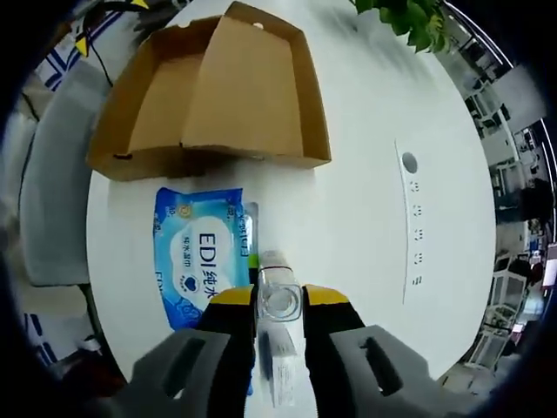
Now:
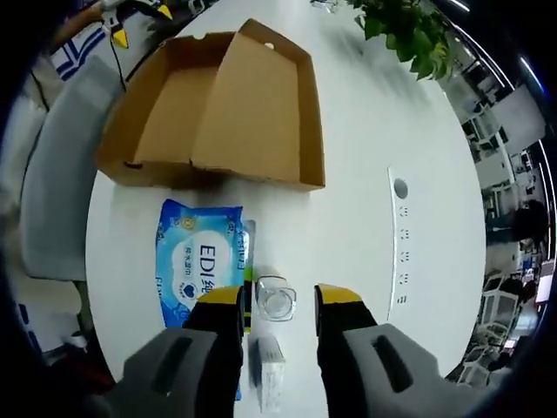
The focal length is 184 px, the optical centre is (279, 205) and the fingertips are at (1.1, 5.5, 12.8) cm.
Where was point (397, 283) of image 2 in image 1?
[411, 263]
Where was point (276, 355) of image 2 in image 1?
[288, 348]
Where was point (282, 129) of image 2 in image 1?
[279, 104]
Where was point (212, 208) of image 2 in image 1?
[209, 192]
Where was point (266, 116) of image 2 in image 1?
[261, 92]
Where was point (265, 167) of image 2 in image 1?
[263, 143]
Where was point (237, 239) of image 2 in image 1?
[238, 224]
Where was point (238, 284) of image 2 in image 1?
[243, 273]
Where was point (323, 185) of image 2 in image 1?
[329, 159]
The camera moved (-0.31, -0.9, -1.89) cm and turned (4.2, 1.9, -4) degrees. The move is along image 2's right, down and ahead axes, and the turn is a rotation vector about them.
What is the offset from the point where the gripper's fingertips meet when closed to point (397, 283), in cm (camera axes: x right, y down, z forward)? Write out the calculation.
Match in image 1: (411, 263)
Lens distortion: too large to triangulate
Depth by eye: about 25.9 cm
Right of the camera: about 21.3 cm
Down from the camera: about 14.0 cm
From the fingertips = (right, down, depth) - fingertips = (21.3, 14.0, 25.9) - (1.1, 5.5, 12.8) = (20.2, 8.5, 13.1) cm
Is that point where the fingertips would close? no
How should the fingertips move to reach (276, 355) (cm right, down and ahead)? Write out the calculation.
Match in image 1: (288, 348)
Lens distortion: too large to triangulate
Depth by eye: about 16.4 cm
Right of the camera: about -0.3 cm
Down from the camera: about 17.8 cm
From the fingertips = (right, down, depth) - fingertips = (-0.3, 17.8, 16.4) - (1.1, 5.5, 12.8) = (-1.4, 12.3, 3.6) cm
Is that point where the fingertips would close? no
